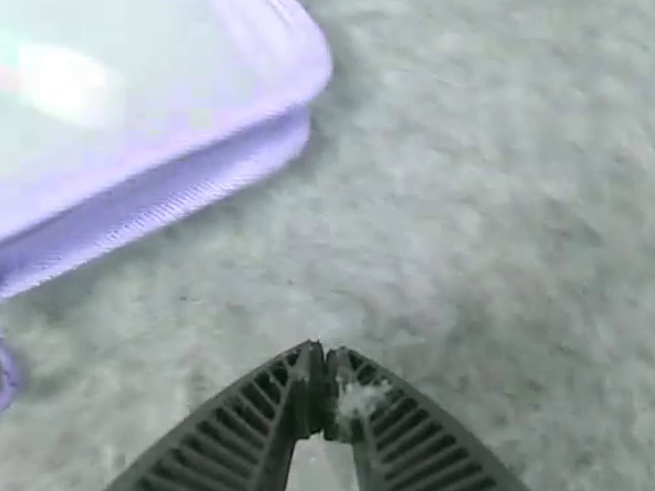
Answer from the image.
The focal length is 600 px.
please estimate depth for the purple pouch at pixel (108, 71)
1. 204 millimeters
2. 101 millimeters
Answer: 1.
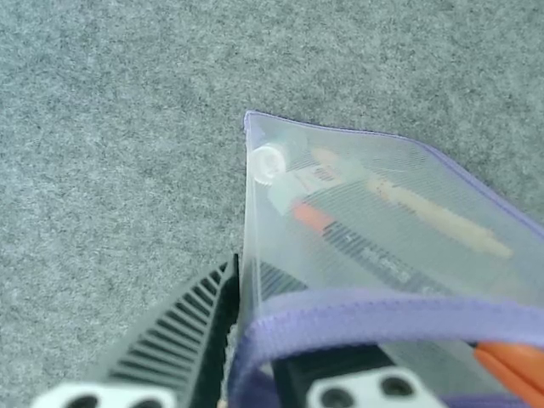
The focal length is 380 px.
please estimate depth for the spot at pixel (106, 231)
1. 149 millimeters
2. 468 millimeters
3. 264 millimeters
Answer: 3.
